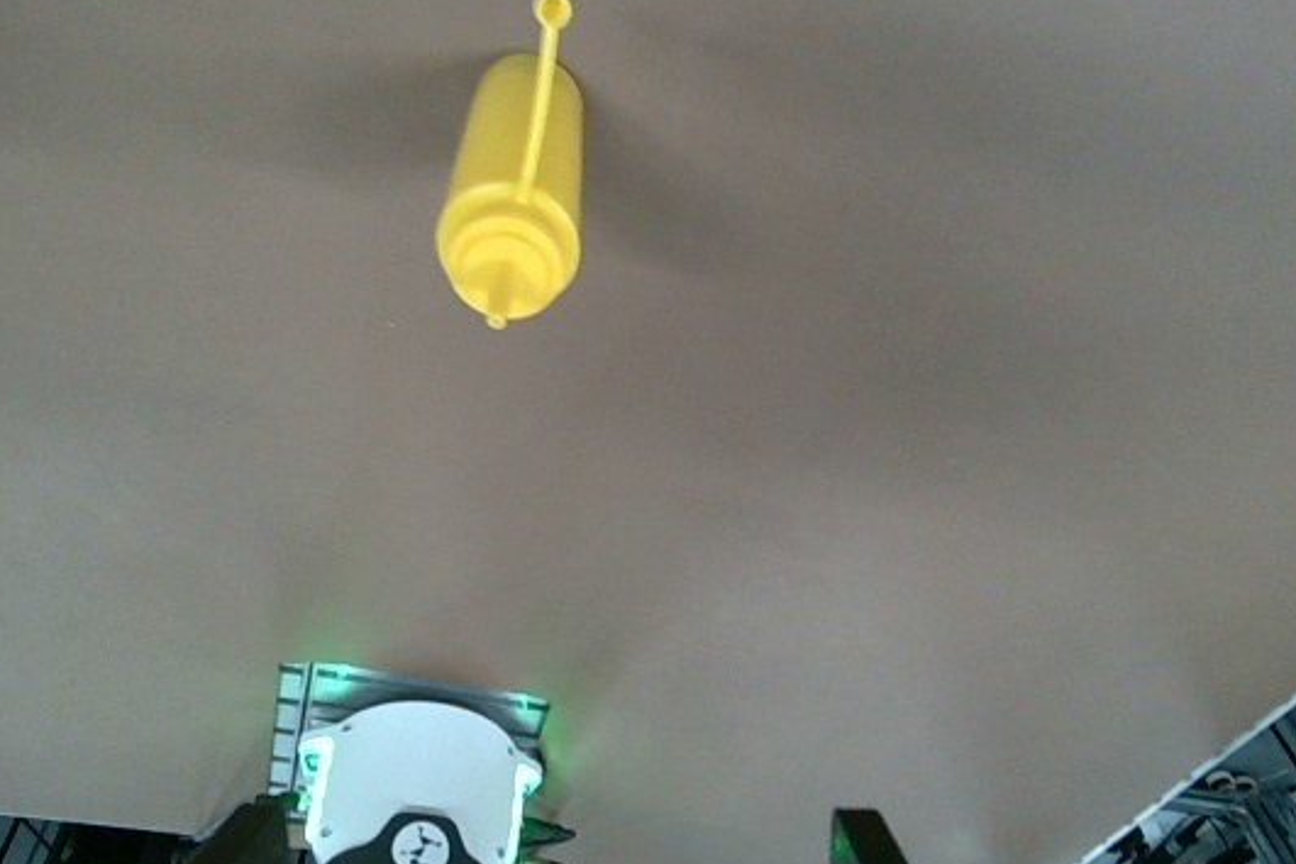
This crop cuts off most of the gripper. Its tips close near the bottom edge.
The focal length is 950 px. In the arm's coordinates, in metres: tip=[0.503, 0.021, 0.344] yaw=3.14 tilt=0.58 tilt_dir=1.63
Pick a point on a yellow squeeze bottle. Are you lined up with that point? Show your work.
Yellow squeeze bottle: at (508, 235)
Going straight down, the gripper lands at: (566, 286)
Gap right in the picture ≈ -0.018 m
Gap up in the picture ≈ 0.019 m
Picture right, in the arm's axes = (cos(yaw), sin(yaw)) = (cos(3.14), sin(3.14)) = (-1.000, 0.002)
Picture up, in the arm's axes = (-sin(yaw), cos(yaw)) = (-0.002, -1.000)
Move = gap right · picture right + gap up · picture up = -0.018 · (-1.000, 0.002) + 0.019 · (-0.002, -1.000) = (0.018, -0.019) m
Goal = tip + move = (0.503, 0.021) + (0.018, -0.019) = (0.521, 0.002) m
Length of the move = √(0.018² + (-0.019)²) = 0.026 m
Lined up (within 0.02 m)? 0.026 ≥ 0.02, so no
